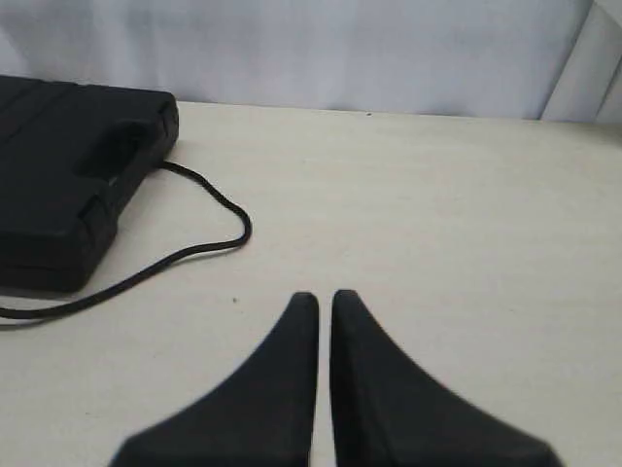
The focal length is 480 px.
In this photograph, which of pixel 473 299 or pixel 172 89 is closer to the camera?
pixel 473 299

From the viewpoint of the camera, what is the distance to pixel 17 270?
356 mm

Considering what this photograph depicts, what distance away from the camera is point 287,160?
0.577m

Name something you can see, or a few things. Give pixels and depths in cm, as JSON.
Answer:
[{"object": "case", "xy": [59, 166], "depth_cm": 40.9}]

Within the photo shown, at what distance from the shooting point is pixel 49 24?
0.640 meters

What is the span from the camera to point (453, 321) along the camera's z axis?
1.245 feet

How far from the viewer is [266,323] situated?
1.178 ft

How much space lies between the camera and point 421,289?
40.6 cm

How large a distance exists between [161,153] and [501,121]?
0.512 m

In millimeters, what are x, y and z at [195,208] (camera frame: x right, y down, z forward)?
(-113, -5, 475)

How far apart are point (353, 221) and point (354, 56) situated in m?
0.305

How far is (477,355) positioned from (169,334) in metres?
0.223

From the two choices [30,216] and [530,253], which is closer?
[30,216]

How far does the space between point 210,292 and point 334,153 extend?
28.5 centimetres

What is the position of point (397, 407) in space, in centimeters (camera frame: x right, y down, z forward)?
(1.2, 2.7, 6.7)

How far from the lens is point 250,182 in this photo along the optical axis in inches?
20.66

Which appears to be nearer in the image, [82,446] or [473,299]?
[82,446]

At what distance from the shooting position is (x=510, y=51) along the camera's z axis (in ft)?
2.284
